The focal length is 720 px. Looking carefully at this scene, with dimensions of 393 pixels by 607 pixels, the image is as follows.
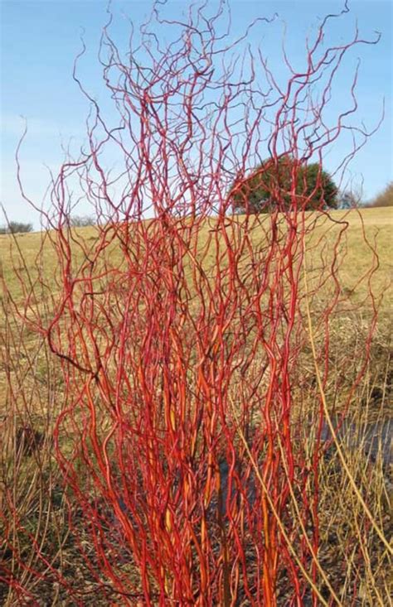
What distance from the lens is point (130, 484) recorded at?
8.21ft

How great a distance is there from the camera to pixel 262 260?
2.10m

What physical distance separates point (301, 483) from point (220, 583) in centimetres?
49

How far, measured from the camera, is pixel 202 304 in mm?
2023

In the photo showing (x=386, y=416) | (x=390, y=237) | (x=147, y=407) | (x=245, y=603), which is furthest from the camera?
(x=390, y=237)

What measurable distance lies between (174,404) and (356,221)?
17.5 metres

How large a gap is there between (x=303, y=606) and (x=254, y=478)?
0.93 meters

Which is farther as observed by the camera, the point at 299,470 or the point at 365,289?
the point at 365,289

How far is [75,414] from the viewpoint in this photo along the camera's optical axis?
234 inches

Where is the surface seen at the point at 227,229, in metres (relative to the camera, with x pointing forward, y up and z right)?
(9.32, 0.96, 0.40)

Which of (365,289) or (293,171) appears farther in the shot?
(365,289)

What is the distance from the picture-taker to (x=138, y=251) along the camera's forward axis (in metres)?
2.24

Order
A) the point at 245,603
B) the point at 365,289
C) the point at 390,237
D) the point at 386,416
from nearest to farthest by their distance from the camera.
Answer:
1. the point at 245,603
2. the point at 386,416
3. the point at 365,289
4. the point at 390,237

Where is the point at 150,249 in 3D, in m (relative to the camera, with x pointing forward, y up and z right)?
(2.07, 0.16, -0.13)

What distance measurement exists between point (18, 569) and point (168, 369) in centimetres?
186

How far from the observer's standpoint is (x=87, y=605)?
306 cm

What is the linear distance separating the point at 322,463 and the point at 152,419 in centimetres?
184

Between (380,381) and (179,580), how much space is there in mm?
4790

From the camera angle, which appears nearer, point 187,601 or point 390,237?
point 187,601

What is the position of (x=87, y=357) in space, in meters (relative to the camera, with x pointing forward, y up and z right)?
(2.27, -0.17, -0.34)

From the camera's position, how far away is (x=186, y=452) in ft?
7.02

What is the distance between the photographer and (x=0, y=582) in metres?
3.33

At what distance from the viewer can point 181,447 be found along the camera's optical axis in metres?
2.06
